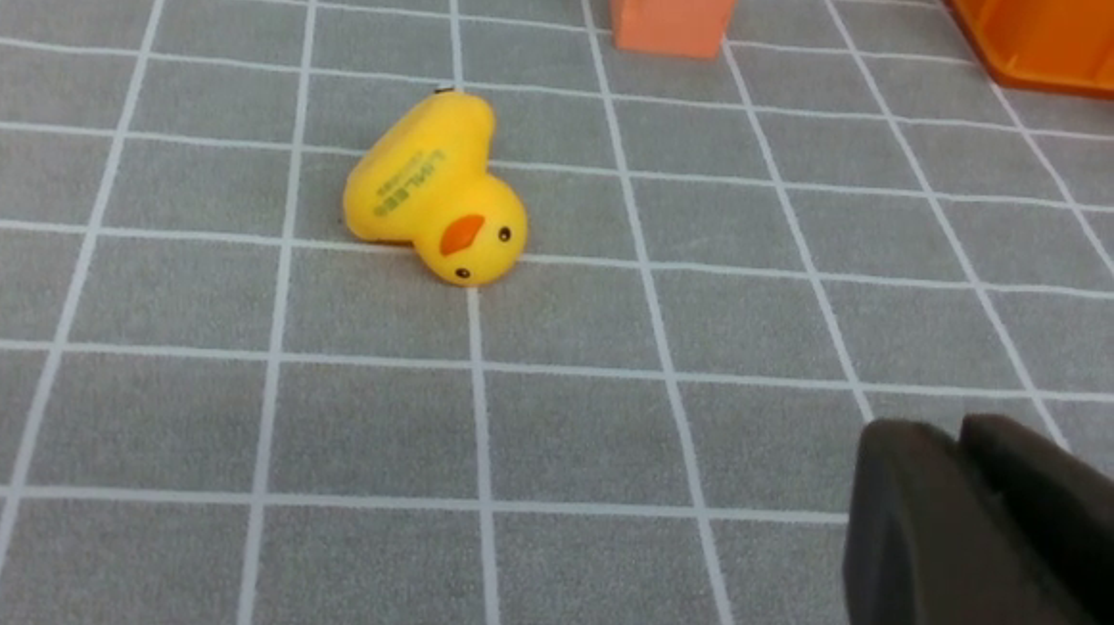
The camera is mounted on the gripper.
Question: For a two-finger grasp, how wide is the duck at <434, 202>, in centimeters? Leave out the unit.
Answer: 4.6

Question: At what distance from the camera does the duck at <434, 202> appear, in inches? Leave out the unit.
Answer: 11.7

